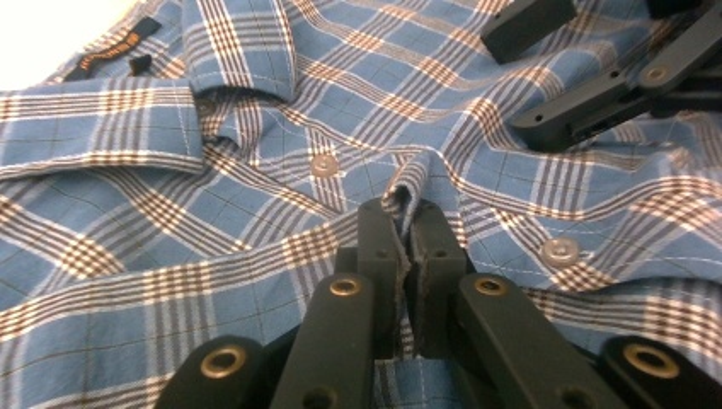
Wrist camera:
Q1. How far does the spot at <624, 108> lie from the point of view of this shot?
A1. Its depth is about 12.8 centimeters.

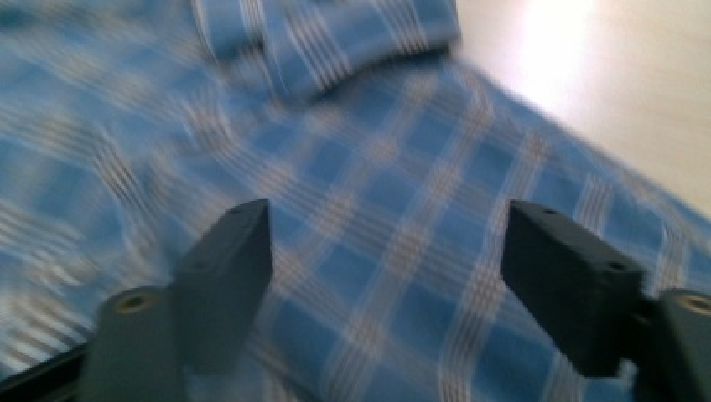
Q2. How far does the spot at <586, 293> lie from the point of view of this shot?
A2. Its depth is about 7.2 centimeters.

